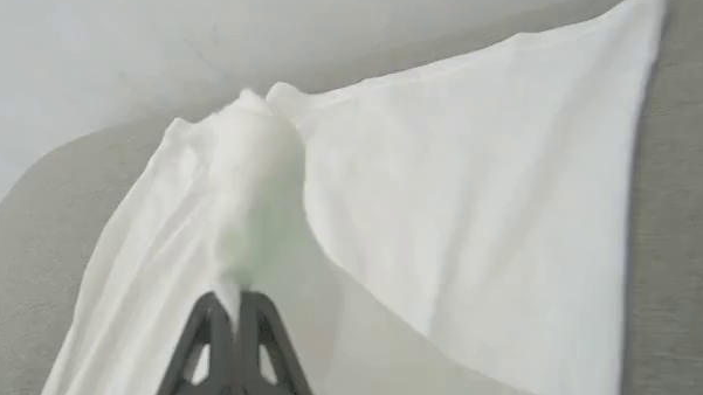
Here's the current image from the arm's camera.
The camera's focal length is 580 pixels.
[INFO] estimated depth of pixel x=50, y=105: 83 centimeters
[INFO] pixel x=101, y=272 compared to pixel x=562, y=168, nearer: pixel x=562, y=168
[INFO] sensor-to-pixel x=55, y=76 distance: 77 centimeters
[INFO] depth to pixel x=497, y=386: 22 centimeters
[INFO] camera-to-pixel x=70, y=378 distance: 34 centimeters
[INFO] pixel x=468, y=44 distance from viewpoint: 39 centimeters
